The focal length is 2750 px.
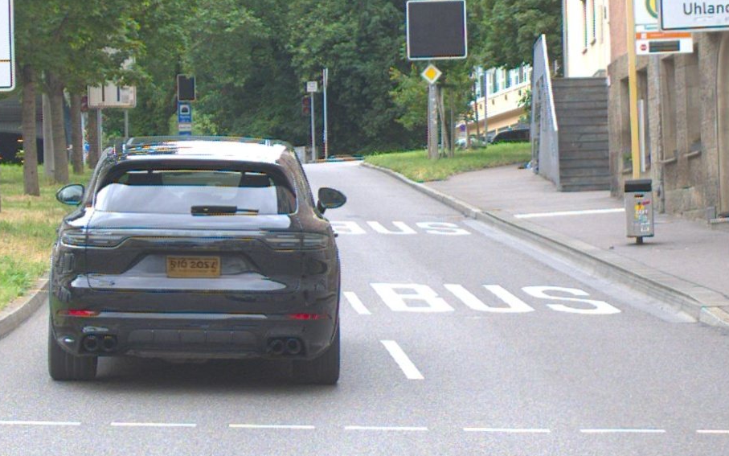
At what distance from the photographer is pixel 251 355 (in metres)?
17.6

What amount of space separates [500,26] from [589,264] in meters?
43.9

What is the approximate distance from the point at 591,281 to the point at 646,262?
70 cm

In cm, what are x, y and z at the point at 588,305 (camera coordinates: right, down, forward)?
(218, 75, 2686)

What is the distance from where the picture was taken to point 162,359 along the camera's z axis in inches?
690

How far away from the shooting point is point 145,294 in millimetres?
17303

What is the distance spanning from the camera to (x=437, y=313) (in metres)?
25.0

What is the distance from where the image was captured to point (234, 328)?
17.4m

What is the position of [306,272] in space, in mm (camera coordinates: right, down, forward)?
(-368, 278, 17461)

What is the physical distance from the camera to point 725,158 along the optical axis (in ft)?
128

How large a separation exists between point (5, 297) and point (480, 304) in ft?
18.2

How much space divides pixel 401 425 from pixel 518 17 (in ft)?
182

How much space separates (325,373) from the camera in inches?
712

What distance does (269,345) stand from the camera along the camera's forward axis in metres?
17.4

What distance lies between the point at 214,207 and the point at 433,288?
434 inches

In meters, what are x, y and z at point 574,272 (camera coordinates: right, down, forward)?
(2.39, 0.50, 31.52)

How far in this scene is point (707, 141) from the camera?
40774 mm

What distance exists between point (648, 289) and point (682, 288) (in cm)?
157
